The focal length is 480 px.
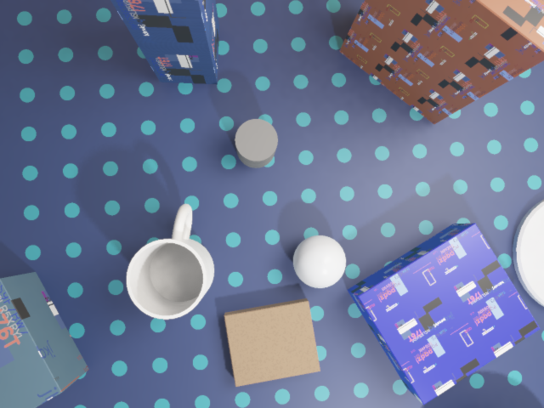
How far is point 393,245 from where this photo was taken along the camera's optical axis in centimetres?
55.1

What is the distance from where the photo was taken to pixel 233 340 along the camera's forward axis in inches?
20.30

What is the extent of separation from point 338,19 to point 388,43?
114 mm

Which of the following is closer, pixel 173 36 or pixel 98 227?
pixel 173 36

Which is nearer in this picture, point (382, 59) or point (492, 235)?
point (382, 59)

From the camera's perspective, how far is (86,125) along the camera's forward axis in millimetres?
544

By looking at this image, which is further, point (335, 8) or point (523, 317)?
point (335, 8)

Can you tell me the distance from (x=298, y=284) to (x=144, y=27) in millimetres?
311

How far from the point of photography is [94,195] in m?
0.539

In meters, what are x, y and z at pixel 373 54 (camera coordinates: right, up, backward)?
(0.109, 0.160, -0.513)

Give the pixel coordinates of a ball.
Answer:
[319,261]

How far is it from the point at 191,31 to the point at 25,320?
0.313 m

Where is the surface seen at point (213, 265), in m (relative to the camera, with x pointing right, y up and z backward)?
(-0.066, -0.070, -0.541)

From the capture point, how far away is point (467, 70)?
0.424 metres

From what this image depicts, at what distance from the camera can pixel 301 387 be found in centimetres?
53.7

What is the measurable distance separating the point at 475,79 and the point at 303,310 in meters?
0.287

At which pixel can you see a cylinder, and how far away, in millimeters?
(256, 143), 496 millimeters

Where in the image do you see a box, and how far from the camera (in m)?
(443, 310), 0.492 m

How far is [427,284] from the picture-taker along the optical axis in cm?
49.3

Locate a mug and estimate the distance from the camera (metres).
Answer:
(171,272), 0.534 metres

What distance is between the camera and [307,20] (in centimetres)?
56.2
